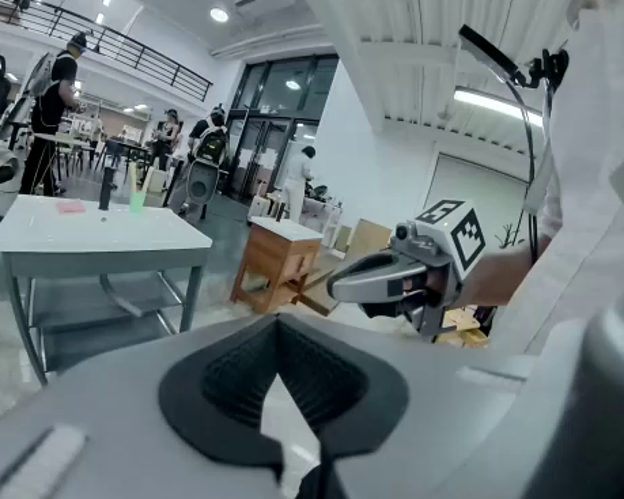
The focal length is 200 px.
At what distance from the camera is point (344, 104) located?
359.6 cm

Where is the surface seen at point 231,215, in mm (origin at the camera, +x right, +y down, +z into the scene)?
(-1485, -614, 3573)

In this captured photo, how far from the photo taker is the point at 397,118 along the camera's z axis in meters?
3.261

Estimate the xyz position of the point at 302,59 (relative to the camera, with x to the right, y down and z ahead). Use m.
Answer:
(-0.062, -5.087, 4.139)

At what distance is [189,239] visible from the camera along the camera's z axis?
699 mm

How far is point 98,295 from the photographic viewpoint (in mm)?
602

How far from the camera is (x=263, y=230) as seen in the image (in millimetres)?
1537

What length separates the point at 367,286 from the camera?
0.697 feet

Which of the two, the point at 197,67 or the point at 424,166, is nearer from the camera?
the point at 424,166

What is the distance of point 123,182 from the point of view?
8.609ft

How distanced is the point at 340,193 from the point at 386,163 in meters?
1.037

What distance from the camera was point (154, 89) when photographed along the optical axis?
3.608m

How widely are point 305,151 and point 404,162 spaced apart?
1.818 m

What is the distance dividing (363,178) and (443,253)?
151.97 inches

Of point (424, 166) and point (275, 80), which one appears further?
point (275, 80)

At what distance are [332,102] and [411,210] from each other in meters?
2.705

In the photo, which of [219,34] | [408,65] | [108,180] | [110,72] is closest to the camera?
[108,180]

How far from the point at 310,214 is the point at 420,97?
100.56 inches

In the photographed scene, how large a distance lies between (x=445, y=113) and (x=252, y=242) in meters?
2.749

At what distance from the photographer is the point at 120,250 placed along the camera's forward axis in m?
0.458

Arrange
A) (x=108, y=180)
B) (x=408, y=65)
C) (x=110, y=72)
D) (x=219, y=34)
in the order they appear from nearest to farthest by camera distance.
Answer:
(x=108, y=180)
(x=408, y=65)
(x=110, y=72)
(x=219, y=34)

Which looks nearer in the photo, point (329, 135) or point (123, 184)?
point (123, 184)

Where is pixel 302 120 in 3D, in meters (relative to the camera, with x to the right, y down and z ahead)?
(-0.149, -3.077, 4.315)
